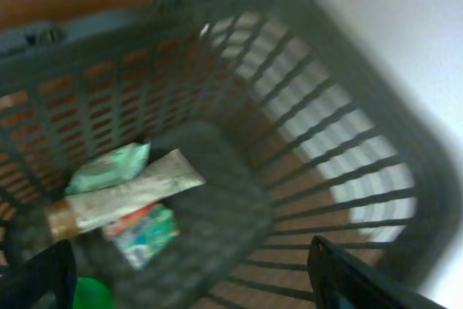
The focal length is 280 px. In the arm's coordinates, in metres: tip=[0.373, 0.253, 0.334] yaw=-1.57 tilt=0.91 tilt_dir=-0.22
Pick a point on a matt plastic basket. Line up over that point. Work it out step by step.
Matt plastic basket: pixel (236, 78)
Going straight down, the gripper lands at: (127, 272)
Error right in the image ≈ 0.114 m
Error up in the image ≈ 0.251 m
Image right, in the arm's axes = (cos(yaw), sin(yaw)) = (cos(-1.57), sin(-1.57)) = (0.001, -1.000)
Image up, in the arm's axes = (-sin(yaw), cos(yaw)) = (1.000, 0.001)
Move = error right · image right + error up · image up = 0.114 · (0.001, -1.000) + 0.251 · (1.000, 0.001) = (0.251, -0.114) m
Goal = tip + move = (0.373, 0.253) + (0.251, -0.114) = (0.624, 0.139) m
Distance to move = √(0.251² + (-0.114)²) = 0.276 m
Already lined up (within 0.02 m)? 0.276 ≥ 0.02, so no
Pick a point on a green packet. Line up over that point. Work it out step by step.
Green packet: pixel (117, 166)
Going straight down, the gripper lands at: (127, 272)
Error right in the image ≈ -0.030 m
Error up in the image ≈ 0.126 m
Image right, in the arm's axes = (cos(yaw), sin(yaw)) = (cos(-1.57), sin(-1.57)) = (0.001, -1.000)
Image up, in the arm's axes = (-sin(yaw), cos(yaw)) = (1.000, 0.001)
Move = error right · image right + error up · image up = -0.030 · (0.001, -1.000) + 0.126 · (1.000, 0.001) = (0.126, 0.030) m
Goal = tip + move = (0.373, 0.253) + (0.126, 0.030) = (0.499, 0.283) m
Distance to move = √(0.126² + 0.030²) = 0.130 m
Already lined up (within 0.02 m)? 0.130 ≥ 0.02, so no
